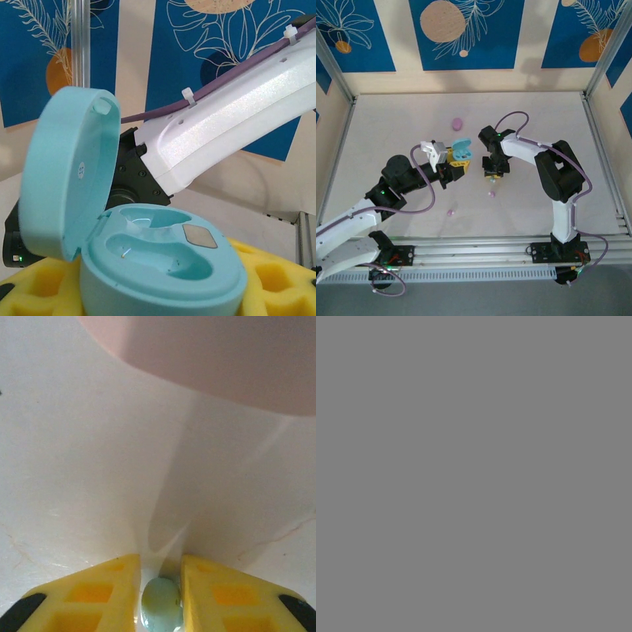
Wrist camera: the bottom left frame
**Is the light blue earbud @ x=162, y=605 less than 3cm from the gripper's fingertips? (yes/no)**
yes

